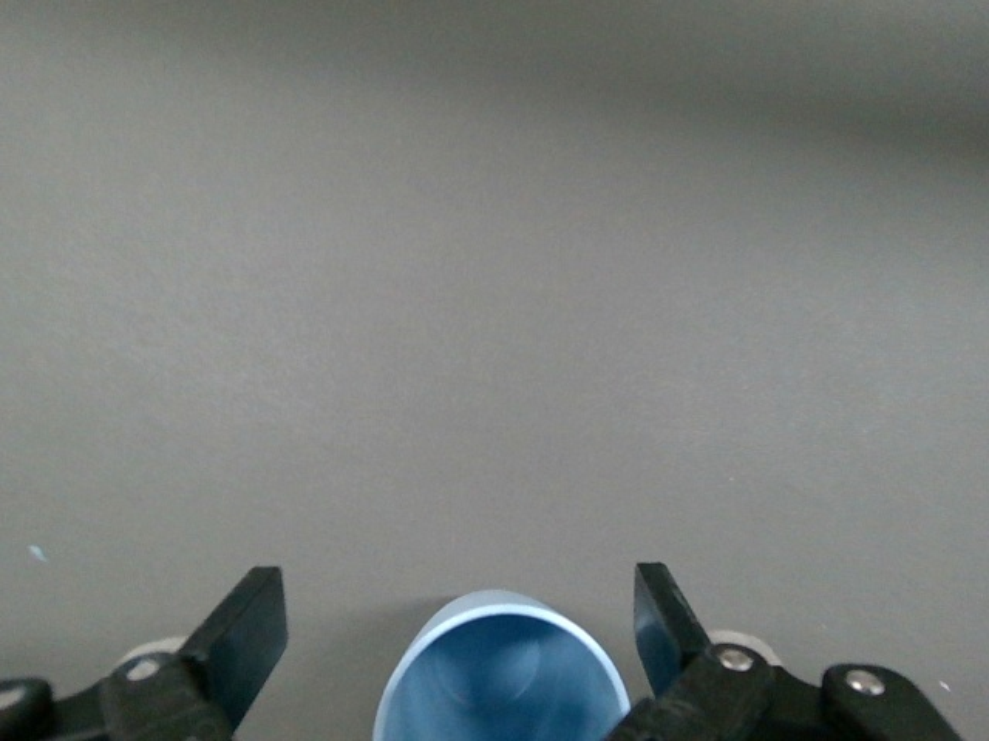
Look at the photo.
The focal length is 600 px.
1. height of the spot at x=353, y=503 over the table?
0.000 m.
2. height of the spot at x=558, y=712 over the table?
0.022 m.
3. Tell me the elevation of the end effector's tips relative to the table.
0.132 m.
